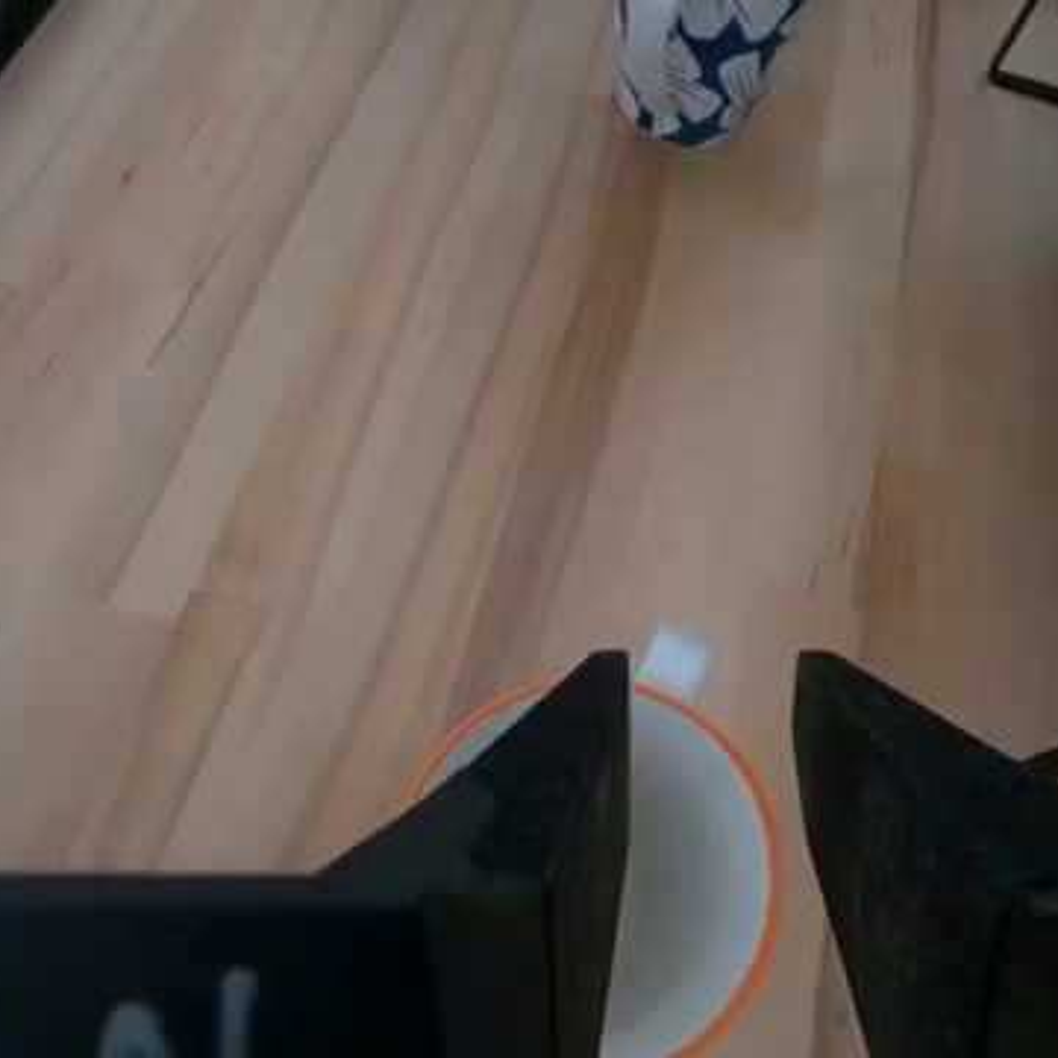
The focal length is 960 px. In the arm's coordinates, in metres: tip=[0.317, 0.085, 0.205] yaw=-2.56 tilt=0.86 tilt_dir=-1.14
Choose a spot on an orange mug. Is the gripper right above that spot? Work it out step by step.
Orange mug: at (680, 880)
Going straight down, the gripper lands at: (554, 926)
Offset right in the picture ~ 0.019 m
Offset up in the picture ~ 0.000 m
Picture right, in the arm's axes = (cos(yaw), sin(yaw)) = (cos(-2.56), sin(-2.56)) = (-0.836, -0.549)
Picture up, in the arm's axes = (-sin(yaw), cos(yaw)) = (0.549, -0.836)
Move = offset right * picture right + offset up * picture up = 0.019 * (-0.836, -0.549) + 0.000 * (0.549, -0.836) = (-0.016, -0.010) m
New position = tip + move = (0.317, 0.085) + (-0.016, -0.010) = (0.301, 0.075) m
Length of the move = sqrt((-0.016)**2 + (-0.010)**2) = 0.019 m
Lined up (within 0.02 m)? 0.019 < 0.02, so yes
